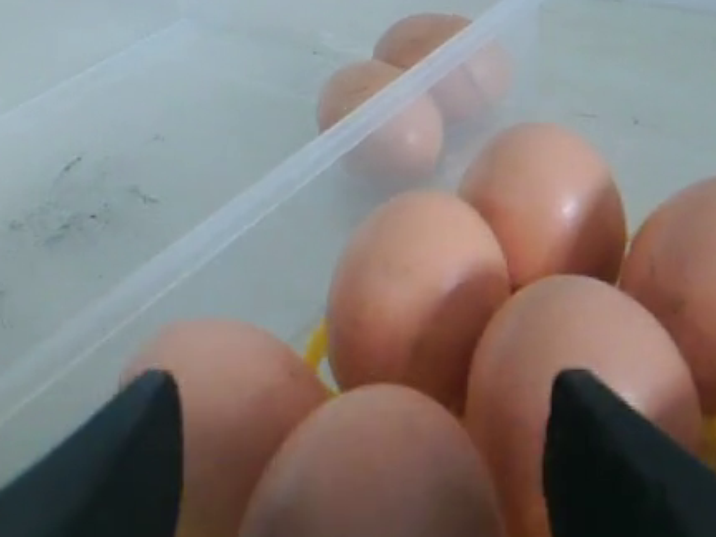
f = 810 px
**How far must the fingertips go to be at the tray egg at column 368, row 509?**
13 mm

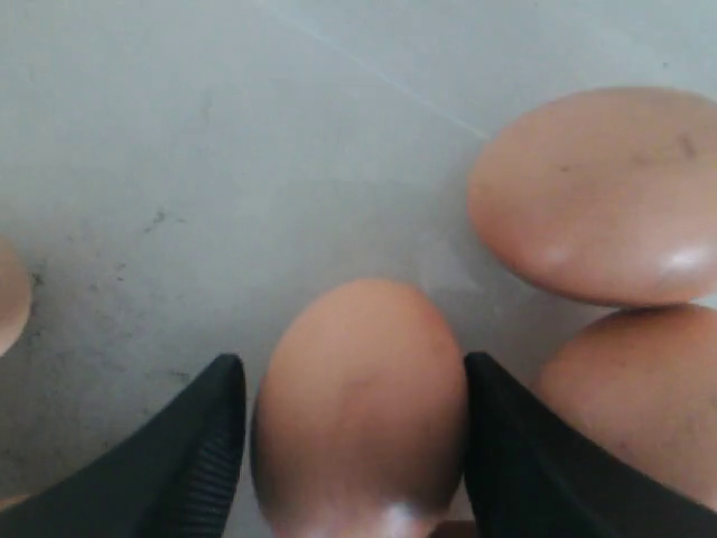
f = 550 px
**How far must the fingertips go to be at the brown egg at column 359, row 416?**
25 mm

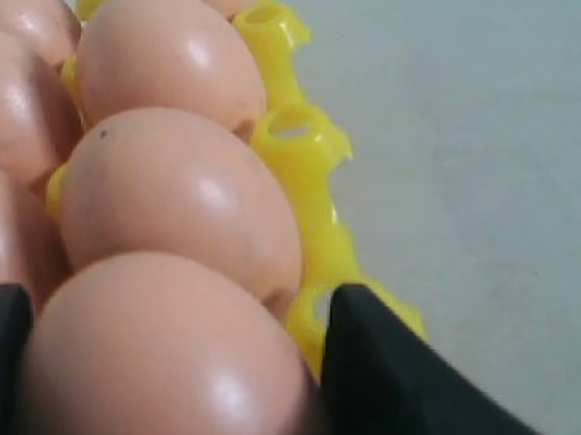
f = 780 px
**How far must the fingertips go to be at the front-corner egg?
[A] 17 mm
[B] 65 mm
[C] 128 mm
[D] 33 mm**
[D] 33 mm

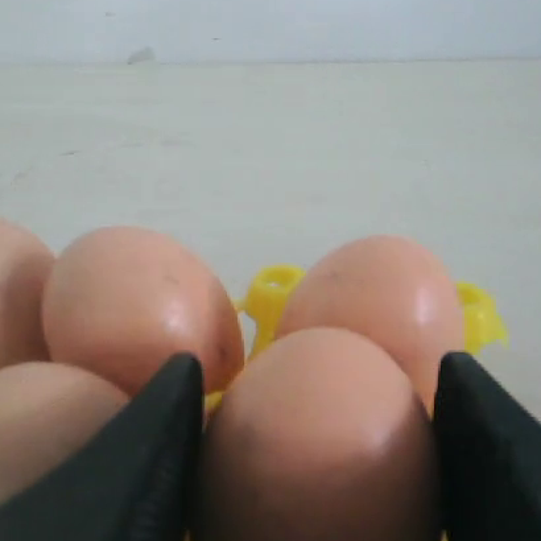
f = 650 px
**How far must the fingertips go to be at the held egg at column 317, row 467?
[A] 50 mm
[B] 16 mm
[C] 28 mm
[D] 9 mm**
[C] 28 mm

